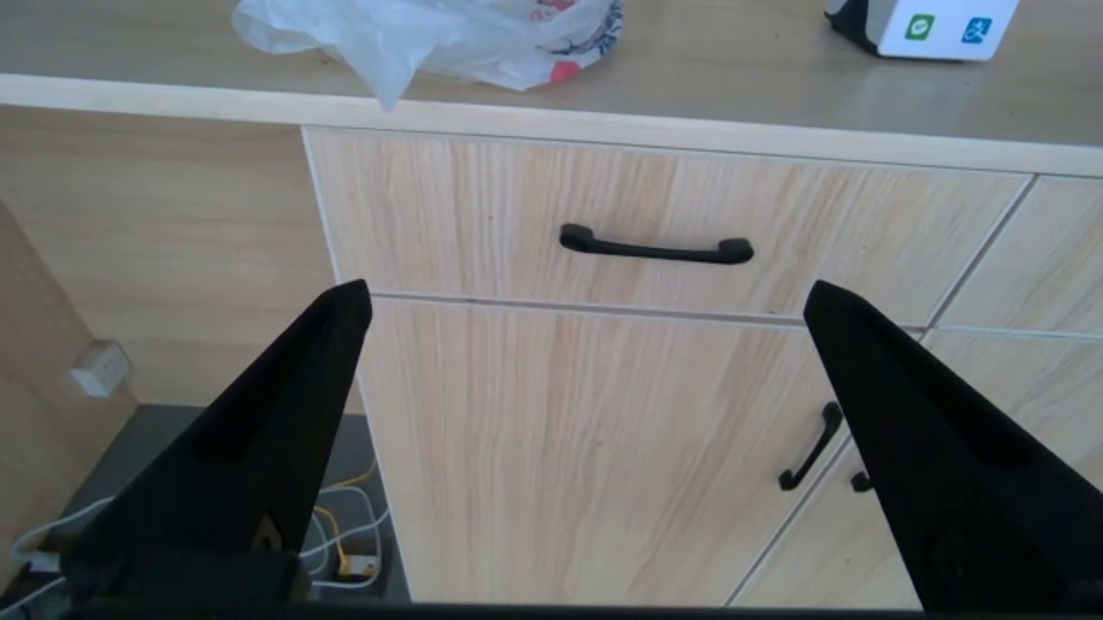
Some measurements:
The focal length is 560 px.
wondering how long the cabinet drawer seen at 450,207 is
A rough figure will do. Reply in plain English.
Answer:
Roughly 42 centimeters.
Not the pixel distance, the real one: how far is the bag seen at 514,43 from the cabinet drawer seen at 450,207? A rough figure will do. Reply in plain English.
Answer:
Close to 11 centimeters.
